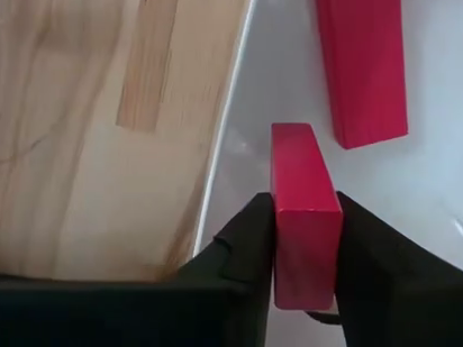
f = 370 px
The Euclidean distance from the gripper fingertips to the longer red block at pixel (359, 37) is 0.07 meters.
